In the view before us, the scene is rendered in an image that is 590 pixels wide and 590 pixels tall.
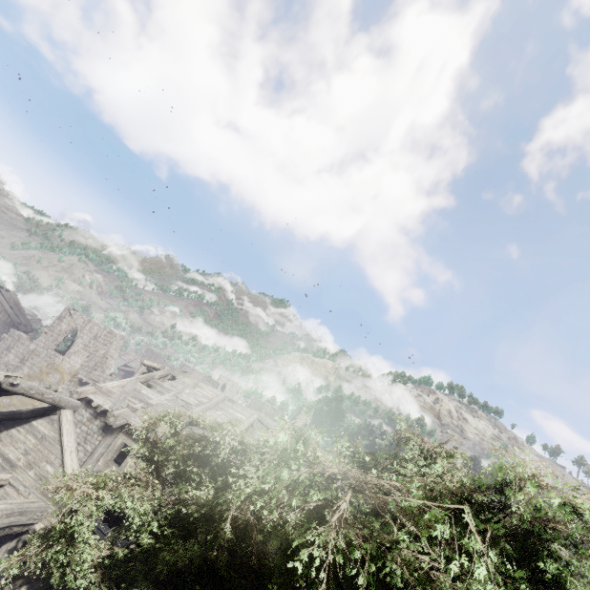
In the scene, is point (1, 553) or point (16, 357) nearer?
point (1, 553)

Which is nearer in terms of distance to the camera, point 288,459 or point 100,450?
point 288,459

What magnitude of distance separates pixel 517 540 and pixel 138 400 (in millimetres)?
16736

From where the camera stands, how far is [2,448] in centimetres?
1154

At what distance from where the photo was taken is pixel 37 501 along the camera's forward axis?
10.2 m

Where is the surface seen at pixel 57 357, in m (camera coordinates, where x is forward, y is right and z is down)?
(29.72, -23.06, 6.04)

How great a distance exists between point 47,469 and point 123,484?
18.9 feet

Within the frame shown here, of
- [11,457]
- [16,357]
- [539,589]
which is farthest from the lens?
[16,357]

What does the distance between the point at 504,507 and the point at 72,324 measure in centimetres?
3756

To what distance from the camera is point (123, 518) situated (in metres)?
16.9

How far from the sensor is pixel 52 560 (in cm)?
589

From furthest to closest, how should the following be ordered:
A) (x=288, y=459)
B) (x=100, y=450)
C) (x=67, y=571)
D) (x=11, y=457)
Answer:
(x=100, y=450) → (x=11, y=457) → (x=67, y=571) → (x=288, y=459)

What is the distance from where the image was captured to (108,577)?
20.8ft

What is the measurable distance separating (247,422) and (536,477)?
630 inches

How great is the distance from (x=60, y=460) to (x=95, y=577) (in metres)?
6.50

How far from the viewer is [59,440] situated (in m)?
11.4

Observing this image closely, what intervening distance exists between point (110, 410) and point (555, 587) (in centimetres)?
1644

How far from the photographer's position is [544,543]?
12.0 ft

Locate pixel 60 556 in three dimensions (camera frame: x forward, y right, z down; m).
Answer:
(5.65, -4.36, 4.86)

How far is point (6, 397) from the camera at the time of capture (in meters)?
28.2

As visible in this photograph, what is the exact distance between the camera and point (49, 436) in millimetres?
11543

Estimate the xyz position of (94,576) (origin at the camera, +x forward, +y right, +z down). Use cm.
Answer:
(621, -409, 575)

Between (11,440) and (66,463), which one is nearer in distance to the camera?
(66,463)
